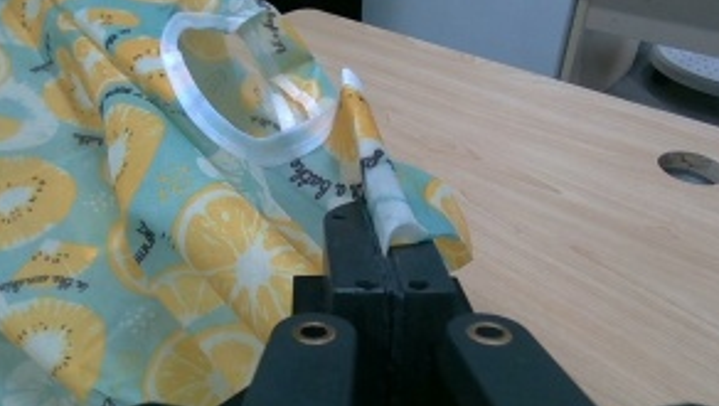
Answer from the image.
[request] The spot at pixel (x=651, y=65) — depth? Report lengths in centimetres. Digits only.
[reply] 204.2
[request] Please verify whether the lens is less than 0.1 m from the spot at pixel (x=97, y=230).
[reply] no
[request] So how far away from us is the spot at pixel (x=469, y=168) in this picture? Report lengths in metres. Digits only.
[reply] 0.452
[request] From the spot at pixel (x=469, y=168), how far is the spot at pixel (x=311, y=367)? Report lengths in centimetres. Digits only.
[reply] 40.3
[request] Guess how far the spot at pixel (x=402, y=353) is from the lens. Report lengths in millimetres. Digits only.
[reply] 80
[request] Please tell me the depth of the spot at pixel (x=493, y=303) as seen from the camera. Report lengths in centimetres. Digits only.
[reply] 33.3
